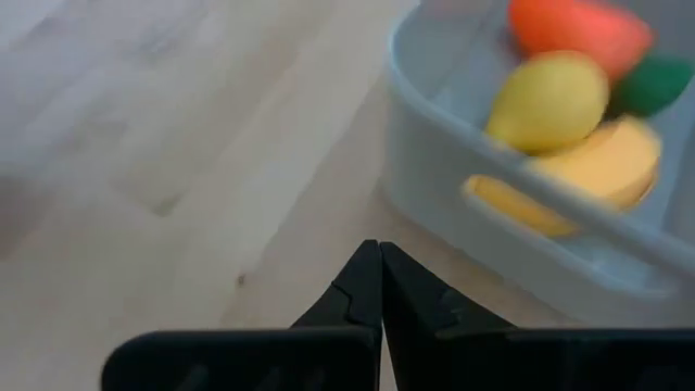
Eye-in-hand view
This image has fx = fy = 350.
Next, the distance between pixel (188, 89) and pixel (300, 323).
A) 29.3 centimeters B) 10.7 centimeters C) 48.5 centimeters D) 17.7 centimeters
D) 17.7 centimeters

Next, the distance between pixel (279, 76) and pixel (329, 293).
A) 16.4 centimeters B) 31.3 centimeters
A) 16.4 centimeters

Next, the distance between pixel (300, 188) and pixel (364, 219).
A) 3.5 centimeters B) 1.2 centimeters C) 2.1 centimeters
A) 3.5 centimeters

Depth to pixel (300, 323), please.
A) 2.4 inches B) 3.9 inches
A) 2.4 inches

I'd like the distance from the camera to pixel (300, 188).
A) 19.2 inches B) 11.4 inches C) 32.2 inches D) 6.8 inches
D) 6.8 inches

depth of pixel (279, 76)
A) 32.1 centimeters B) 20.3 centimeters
B) 20.3 centimeters

